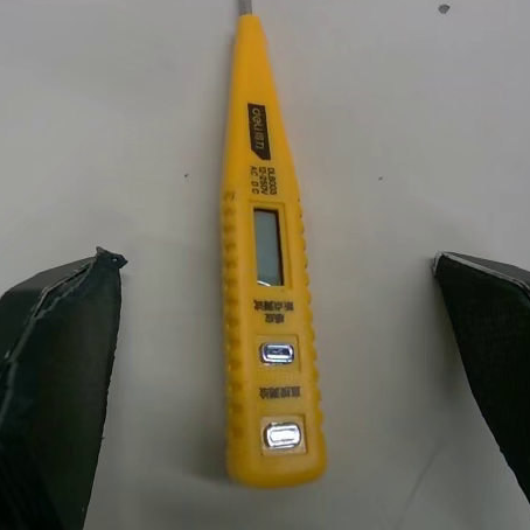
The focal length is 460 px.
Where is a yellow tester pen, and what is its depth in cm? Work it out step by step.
Pixel: (265, 269)
Edges: (222, 235), (302, 233)
Span in the image = √((302 − 222)² + (235 − 233)²) = 80 px
Physical span ≈ 1.7 cm
Depth = focal length × physical span / span in the image = 460 × 1.7 / 80 = 9.8 cm
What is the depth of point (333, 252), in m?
0.101
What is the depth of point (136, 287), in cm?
10.0
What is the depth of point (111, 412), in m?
0.091
